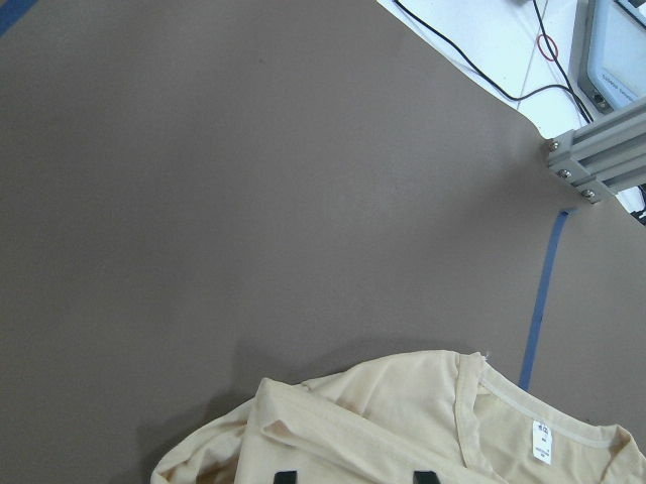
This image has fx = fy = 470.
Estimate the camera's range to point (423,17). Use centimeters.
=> Roughly 55.3 centimeters
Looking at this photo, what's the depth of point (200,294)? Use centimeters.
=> Roughly 25.7 centimeters
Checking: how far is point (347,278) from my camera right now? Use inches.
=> Roughly 11.9 inches
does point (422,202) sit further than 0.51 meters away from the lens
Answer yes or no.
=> No
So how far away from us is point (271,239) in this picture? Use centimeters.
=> Roughly 28.4 centimeters
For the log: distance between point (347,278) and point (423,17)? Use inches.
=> Roughly 15.7 inches
